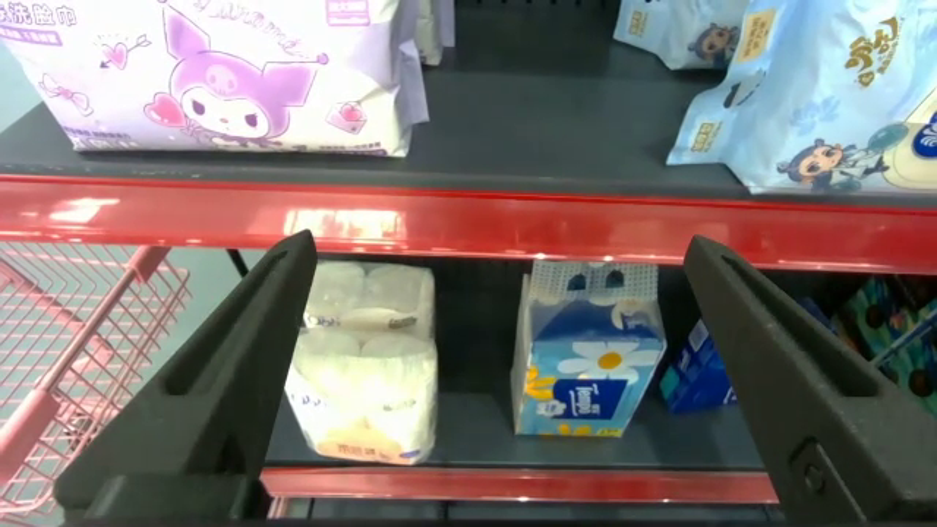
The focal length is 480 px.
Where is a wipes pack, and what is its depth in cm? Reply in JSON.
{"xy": [255, 75], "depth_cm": 24.9}
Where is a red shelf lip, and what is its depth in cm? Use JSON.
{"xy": [378, 220], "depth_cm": 29.1}
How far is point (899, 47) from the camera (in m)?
0.21
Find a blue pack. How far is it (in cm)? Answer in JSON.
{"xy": [814, 119], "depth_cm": 24.2}
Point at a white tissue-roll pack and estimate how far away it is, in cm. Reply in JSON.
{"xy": [359, 382], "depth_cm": 50.9}
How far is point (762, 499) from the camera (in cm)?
60.8
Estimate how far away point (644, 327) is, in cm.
49.0
